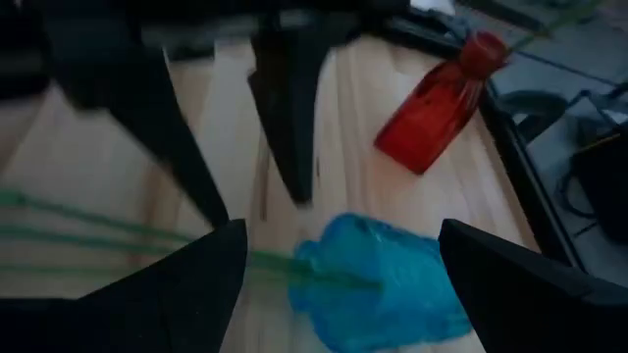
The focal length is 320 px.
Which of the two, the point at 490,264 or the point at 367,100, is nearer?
the point at 490,264

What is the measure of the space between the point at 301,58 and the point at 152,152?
0.226 ft

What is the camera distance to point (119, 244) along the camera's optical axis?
0.168 meters

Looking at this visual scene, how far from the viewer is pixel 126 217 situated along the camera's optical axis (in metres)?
0.177

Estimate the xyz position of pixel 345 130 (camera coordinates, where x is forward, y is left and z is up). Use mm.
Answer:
(270, -24, 40)

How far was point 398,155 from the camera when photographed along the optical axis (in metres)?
0.269

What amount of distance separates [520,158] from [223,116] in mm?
275

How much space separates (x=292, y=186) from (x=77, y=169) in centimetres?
13.2

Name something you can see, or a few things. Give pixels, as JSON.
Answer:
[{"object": "blue vase", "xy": [383, 279]}]

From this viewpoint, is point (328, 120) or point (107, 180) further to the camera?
point (328, 120)

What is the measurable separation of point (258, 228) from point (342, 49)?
0.220 metres

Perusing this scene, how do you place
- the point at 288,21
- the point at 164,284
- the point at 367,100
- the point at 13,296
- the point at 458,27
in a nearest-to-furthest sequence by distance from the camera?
the point at 164,284
the point at 288,21
the point at 13,296
the point at 367,100
the point at 458,27

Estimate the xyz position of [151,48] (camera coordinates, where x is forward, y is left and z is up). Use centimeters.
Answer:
(10.2, 5.3, 4.2)

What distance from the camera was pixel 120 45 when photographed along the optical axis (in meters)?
0.093

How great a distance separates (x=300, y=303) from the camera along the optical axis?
0.565 ft

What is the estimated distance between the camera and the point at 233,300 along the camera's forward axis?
0.094 meters

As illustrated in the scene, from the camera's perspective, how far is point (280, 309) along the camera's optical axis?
0.583 ft

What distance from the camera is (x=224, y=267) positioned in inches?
3.40
